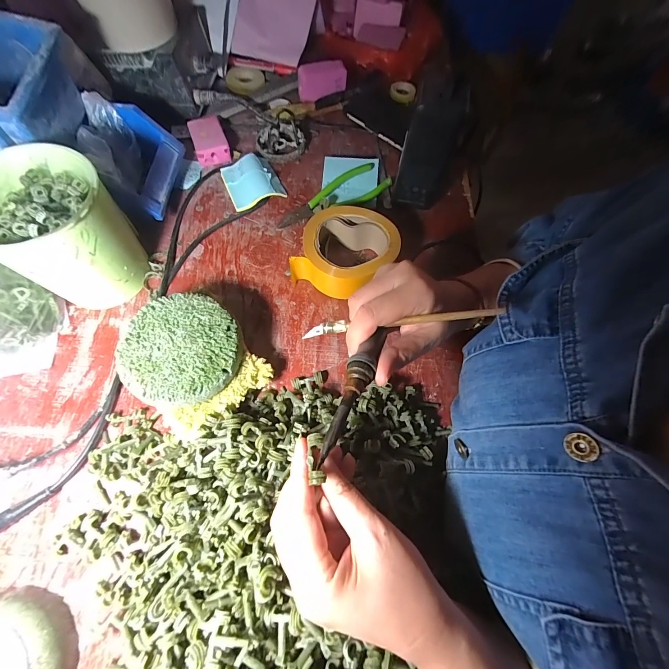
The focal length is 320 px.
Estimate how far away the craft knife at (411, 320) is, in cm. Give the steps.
Edge pixels: (308, 332), (501, 308)
Real size across the line of sight ≈ 15.5 cm
Apparent size = √((501 − 308)² + (332 − 308)²) = 194 px
Depth = focal length × real size ÷ apparent size = 320 × 15.5 ÷ 194 = 25.6 cm
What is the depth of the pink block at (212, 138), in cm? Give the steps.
Edge pixels: (203, 117), (218, 166)
Real size across the line of sight ≈ 7.3 cm
Apparent size = √((218 − 203)² + (166 − 117)²) = 51 px
Depth = focal length × real size ÷ apparent size = 320 × 7.3 ÷ 51 = 45.8 cm
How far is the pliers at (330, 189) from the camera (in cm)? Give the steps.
Edge pixels: (289, 226), (385, 178)
Real size across the line of sight ≈ 14.1 cm
Apparent size = √((385 − 289)² + (226 − 178)²) = 107 px
Depth = focal length × real size ÷ apparent size = 320 × 14.1 ÷ 107 = 42.2 cm
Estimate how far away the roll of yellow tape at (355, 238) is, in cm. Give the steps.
Edge pixels: (289, 257), (397, 256)
Real size across the line of sight ≈ 12.7 cm
Apparent size = √((397 − 289)² + (257 − 256)²) = 108 px
Depth = focal length × real size ÷ apparent size = 320 × 12.7 ÷ 108 = 37.6 cm
